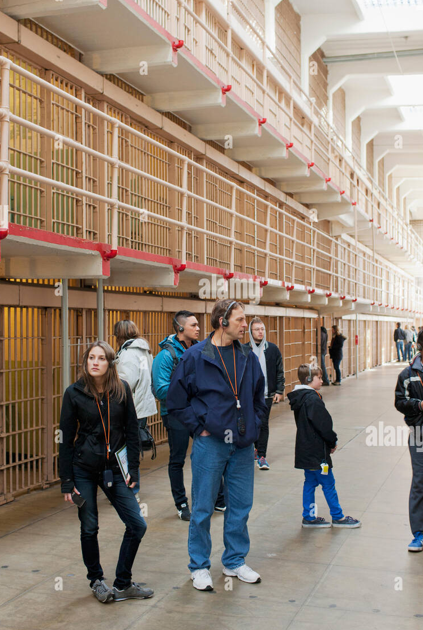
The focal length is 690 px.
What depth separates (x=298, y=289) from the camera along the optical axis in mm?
14154

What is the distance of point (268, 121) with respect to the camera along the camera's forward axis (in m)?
13.6

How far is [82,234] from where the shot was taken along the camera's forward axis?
22.9 feet

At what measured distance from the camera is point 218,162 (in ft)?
41.3

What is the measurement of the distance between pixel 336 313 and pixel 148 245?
13.8 metres

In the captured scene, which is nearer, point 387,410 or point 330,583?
point 330,583

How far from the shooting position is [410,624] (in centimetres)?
387

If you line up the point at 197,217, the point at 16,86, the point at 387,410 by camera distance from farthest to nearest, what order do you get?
the point at 387,410
the point at 197,217
the point at 16,86

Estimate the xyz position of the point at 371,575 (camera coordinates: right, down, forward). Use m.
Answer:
(1.10, 1.79, 4.71)

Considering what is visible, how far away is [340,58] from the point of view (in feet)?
67.9

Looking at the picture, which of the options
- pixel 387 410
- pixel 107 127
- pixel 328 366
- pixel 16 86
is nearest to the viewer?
pixel 16 86

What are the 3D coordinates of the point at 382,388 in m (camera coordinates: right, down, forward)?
(4.74, 2.05, 18.96)

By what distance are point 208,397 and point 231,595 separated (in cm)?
125

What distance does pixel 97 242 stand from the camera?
623 centimetres

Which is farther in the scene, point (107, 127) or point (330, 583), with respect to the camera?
point (107, 127)

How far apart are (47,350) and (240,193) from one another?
7587 millimetres

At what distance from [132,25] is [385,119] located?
2169 cm

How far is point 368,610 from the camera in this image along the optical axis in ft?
13.4

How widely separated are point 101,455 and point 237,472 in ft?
3.13

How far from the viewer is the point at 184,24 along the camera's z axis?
9331mm

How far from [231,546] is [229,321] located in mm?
1521

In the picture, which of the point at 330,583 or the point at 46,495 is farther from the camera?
the point at 46,495

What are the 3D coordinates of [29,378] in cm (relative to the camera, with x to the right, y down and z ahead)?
(-189, 65, 718)
